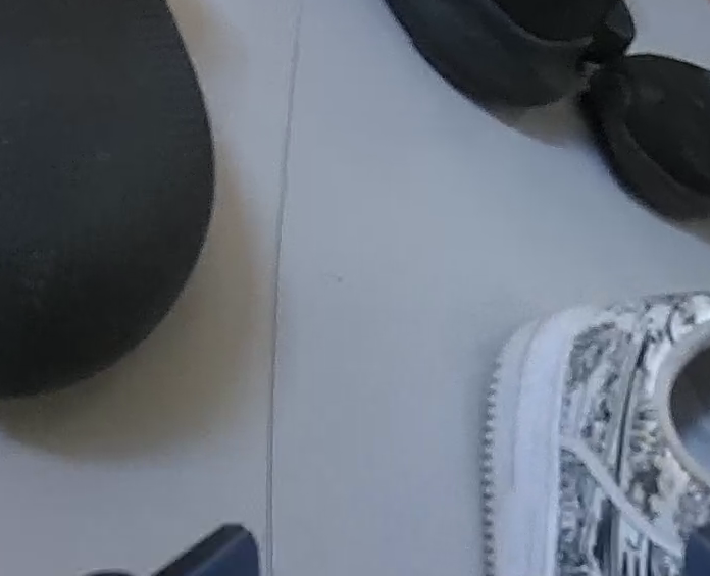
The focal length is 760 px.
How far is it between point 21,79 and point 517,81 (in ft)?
0.847

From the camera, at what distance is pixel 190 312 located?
25.8 centimetres

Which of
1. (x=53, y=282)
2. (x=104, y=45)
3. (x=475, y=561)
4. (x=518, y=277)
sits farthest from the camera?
(x=518, y=277)

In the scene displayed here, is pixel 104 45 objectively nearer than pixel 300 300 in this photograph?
Yes

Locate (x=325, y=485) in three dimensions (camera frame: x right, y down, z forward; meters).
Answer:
(-0.011, 0.068, 0.259)

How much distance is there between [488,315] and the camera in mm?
334

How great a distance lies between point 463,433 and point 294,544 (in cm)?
8.9

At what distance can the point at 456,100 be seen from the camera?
382 mm

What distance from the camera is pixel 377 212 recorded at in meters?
0.322

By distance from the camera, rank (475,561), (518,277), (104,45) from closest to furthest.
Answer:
(104,45)
(475,561)
(518,277)

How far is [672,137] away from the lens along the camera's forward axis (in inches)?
16.01

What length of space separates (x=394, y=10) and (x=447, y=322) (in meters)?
0.168

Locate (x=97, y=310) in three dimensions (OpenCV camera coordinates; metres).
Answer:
(-0.064, 0.005, 0.183)

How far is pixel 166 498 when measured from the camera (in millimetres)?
228

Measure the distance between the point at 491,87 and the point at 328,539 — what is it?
0.238 meters

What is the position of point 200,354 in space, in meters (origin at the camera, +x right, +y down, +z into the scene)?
(-0.053, 0.022, 0.254)

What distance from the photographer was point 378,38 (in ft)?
1.212

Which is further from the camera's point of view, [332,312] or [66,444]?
[332,312]

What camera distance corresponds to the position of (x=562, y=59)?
36.7cm

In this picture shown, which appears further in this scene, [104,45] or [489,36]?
[489,36]

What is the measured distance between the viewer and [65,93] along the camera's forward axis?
0.607 feet

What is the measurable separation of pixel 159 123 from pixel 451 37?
0.665 ft

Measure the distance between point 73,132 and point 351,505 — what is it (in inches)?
6.15
